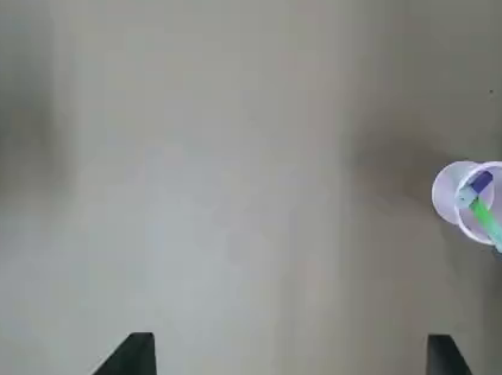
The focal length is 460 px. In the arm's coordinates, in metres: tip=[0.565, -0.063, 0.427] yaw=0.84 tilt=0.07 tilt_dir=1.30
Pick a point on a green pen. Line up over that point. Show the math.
Green pen: pixel (489, 224)
Spot straight below the gripper: (296, 199)
Error right in the picture ~ 0.208 m
Error up in the picture ~ -0.019 m
Picture right, in the arm's axes = (cos(yaw), sin(yaw)) = (cos(0.84), sin(0.84)) = (0.667, 0.745)
Picture up, in the arm's axes = (-sin(yaw), cos(yaw)) = (-0.745, 0.667)
Move = error right * picture right + error up * picture up = 0.208 * (0.667, 0.745) + (-0.019) * (-0.745, 0.667) = (0.153, 0.142) m
New position = tip + move = (0.565, -0.063) + (0.153, 0.142) = (0.718, 0.079) m
Length of the move = sqrt(0.153**2 + 0.142**2) = 0.209 m
Already lined up (within 0.02 m)? 0.209 >= 0.02, so no
